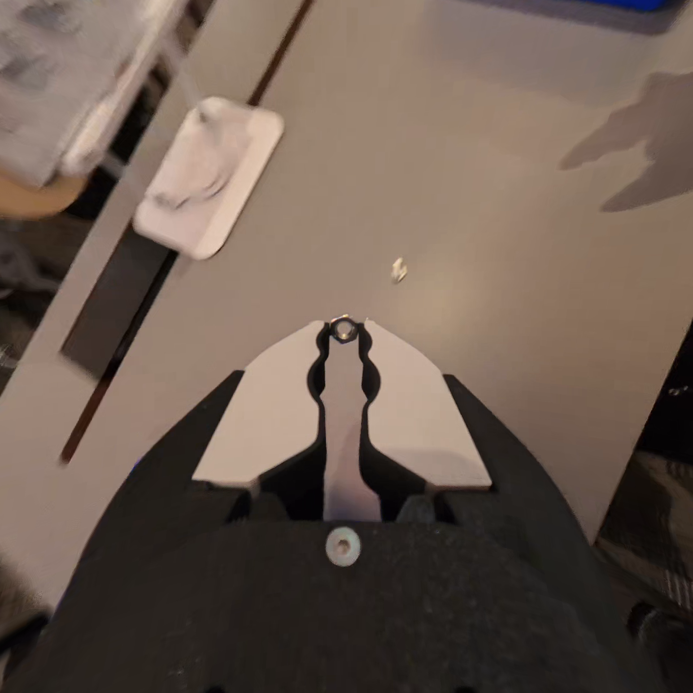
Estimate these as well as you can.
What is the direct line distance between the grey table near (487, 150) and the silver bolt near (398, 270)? 18.0 cm
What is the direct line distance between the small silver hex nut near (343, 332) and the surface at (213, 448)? 7.9 cm
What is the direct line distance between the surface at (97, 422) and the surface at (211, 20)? 65.4 cm
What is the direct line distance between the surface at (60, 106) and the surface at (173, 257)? 19.9 cm
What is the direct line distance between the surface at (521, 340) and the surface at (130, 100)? 44.9 cm
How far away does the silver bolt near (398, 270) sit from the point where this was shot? 33.4 cm
